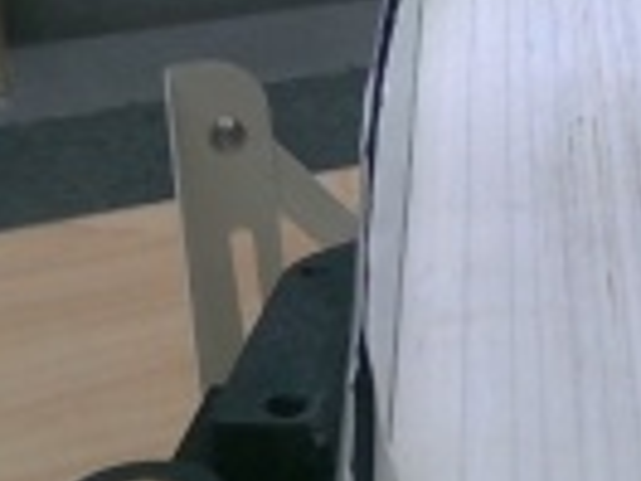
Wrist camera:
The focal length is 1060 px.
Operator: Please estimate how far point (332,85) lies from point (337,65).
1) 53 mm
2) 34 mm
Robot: 1
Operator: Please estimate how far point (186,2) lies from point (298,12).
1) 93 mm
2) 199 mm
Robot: 2
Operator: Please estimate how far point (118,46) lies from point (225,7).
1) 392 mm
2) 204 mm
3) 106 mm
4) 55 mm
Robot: 2
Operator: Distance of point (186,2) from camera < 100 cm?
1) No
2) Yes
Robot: 1
